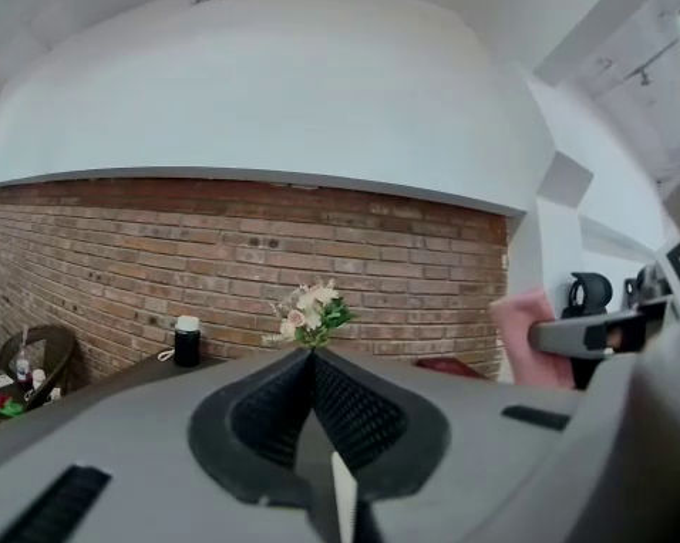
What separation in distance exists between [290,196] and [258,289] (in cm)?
37.0

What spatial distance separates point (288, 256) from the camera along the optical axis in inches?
29.88

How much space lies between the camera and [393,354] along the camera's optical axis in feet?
2.678

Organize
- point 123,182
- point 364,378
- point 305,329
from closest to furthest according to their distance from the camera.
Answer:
point 364,378
point 305,329
point 123,182

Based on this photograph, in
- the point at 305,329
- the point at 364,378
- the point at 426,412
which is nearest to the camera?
the point at 426,412

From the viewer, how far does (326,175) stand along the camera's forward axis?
0.655 m

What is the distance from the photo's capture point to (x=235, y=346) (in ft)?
2.354

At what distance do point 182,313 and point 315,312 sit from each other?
1.777 feet

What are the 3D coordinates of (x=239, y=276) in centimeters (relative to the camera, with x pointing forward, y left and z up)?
(72.8, 36.2, -2.5)

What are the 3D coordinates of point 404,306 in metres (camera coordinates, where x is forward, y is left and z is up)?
(0.829, -0.248, -0.136)

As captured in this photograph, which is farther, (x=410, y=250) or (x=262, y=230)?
(x=410, y=250)

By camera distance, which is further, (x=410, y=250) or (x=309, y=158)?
(x=410, y=250)

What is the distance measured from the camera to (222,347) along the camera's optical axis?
27.90 inches

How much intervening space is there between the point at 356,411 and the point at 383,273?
0.759 m

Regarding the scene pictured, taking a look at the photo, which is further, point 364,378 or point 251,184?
point 251,184

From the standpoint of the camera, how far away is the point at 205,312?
2.301 feet

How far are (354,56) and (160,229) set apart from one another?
1145 mm

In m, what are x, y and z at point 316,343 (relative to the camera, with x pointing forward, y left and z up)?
(0.562, 0.059, -0.191)

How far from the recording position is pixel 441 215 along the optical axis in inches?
34.13

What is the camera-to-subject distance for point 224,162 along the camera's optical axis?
0.590 metres

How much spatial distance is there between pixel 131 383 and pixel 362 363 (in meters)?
0.665

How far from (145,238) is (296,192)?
2.176ft

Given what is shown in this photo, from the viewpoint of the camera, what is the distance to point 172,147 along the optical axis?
554 mm
